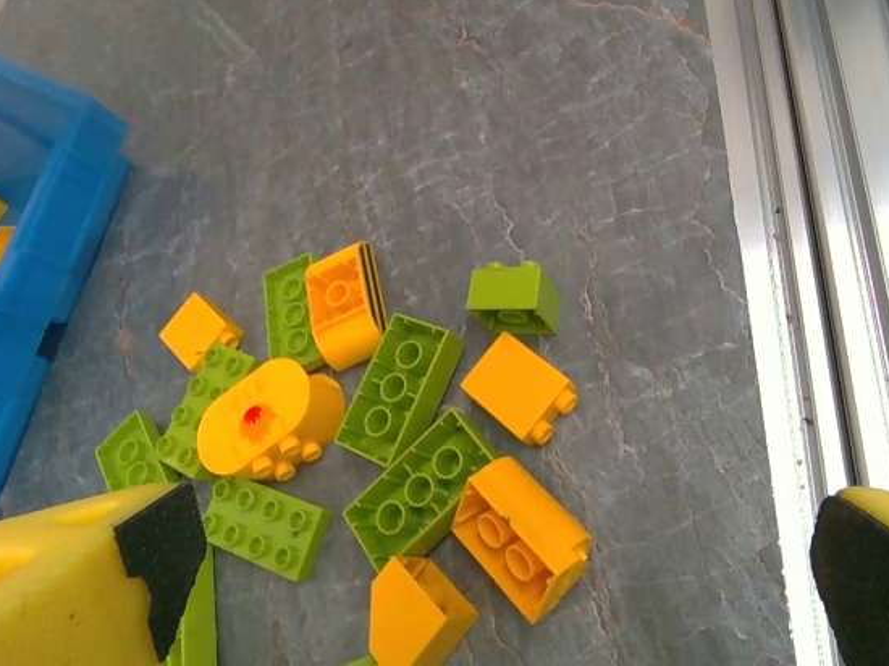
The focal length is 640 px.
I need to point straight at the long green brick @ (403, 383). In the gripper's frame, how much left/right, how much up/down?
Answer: 4.7 cm left; 9.6 cm down
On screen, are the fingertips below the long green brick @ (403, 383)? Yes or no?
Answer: yes
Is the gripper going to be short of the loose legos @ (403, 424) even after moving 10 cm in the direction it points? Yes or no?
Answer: yes
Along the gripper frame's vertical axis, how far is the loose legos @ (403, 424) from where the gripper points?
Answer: 10.5 cm down
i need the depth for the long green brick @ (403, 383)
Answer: 28.8 cm
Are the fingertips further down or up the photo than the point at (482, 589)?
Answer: up
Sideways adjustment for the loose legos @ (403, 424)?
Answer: 4.6 cm left
